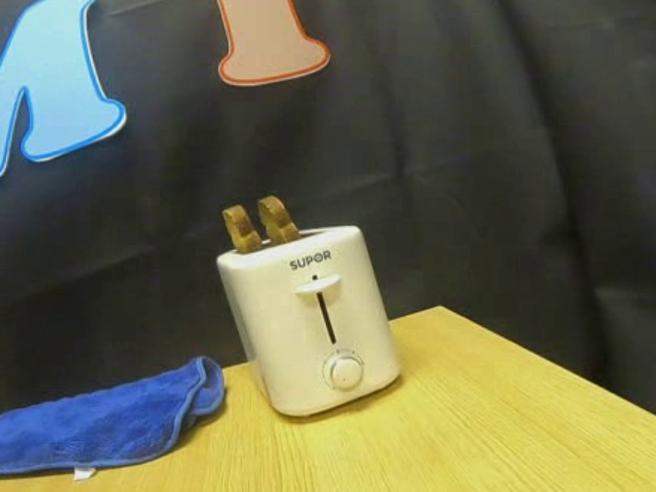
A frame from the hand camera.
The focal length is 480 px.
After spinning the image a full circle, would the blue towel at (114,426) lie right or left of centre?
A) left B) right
A
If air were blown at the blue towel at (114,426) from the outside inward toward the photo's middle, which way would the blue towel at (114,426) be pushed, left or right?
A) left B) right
B
